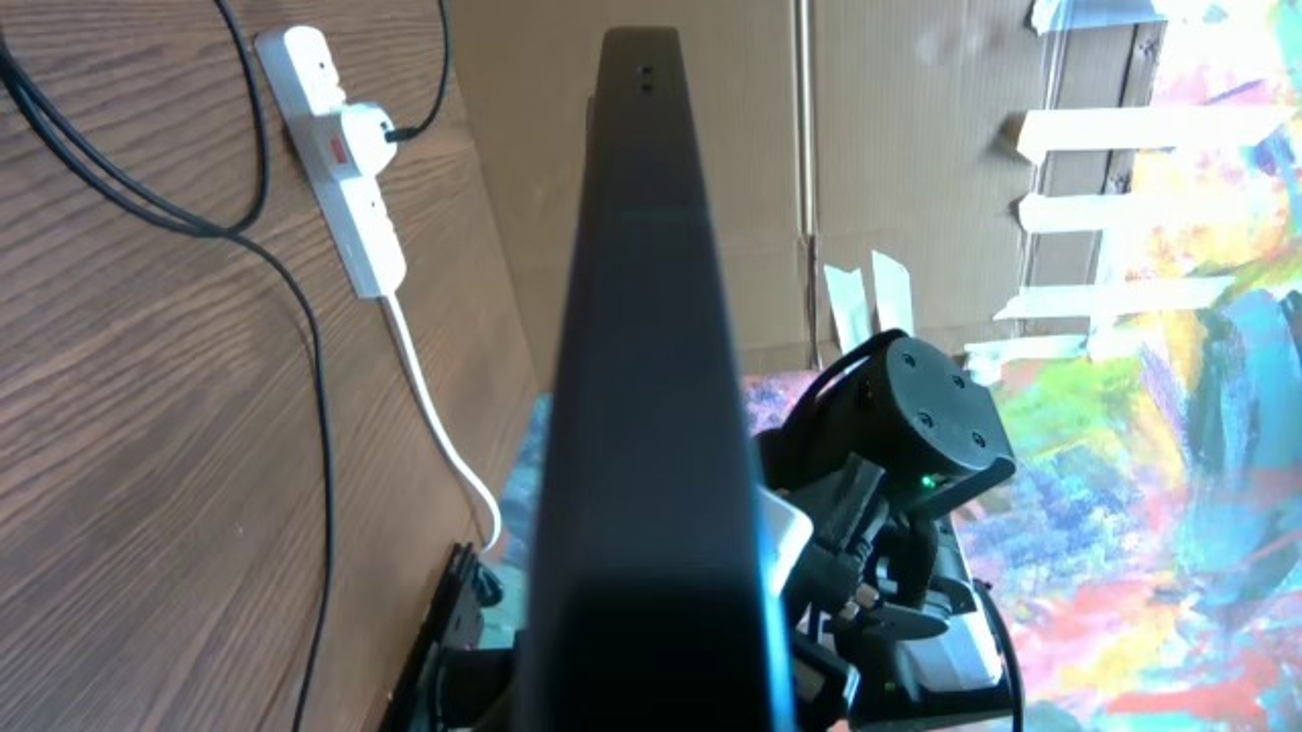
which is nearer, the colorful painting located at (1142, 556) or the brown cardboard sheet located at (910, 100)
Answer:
The brown cardboard sheet
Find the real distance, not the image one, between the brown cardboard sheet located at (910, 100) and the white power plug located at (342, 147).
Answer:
About 0.687 metres
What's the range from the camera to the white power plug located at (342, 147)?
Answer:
About 0.481 metres
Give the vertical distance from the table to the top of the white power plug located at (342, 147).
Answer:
About 0.057 metres
